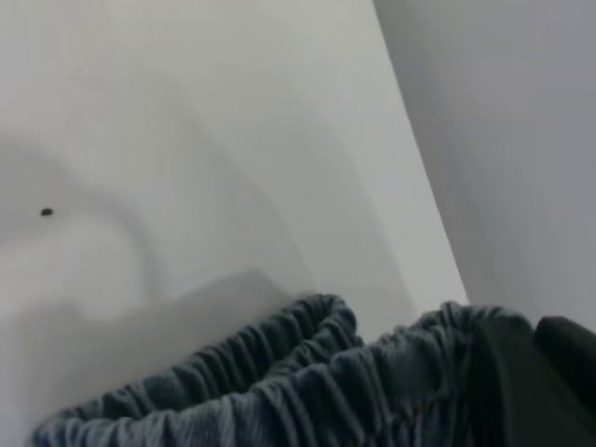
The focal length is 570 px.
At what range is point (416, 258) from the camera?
0.852 ft

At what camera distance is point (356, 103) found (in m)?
0.244

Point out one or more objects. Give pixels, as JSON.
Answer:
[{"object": "waistband", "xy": [278, 382]}]

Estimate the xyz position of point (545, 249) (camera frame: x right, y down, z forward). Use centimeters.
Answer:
(13.4, 1.1, 31.9)

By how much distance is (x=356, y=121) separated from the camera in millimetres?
242

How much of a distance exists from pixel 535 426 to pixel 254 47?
0.520 ft

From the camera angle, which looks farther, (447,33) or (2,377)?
(447,33)

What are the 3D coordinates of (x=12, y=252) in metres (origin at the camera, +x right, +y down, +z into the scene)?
(-0.064, 0.005, 0.127)

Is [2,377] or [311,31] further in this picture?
[311,31]

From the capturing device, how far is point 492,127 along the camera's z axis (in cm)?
30.9

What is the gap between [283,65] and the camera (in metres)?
0.211

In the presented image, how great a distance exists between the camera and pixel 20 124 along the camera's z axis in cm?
13.3

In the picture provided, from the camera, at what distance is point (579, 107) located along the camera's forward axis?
0.282m

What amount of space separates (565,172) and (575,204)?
18 millimetres

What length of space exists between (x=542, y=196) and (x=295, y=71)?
0.167 metres

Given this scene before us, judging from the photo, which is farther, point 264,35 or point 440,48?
point 440,48

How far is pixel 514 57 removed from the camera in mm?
290

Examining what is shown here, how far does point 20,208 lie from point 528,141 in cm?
25.4
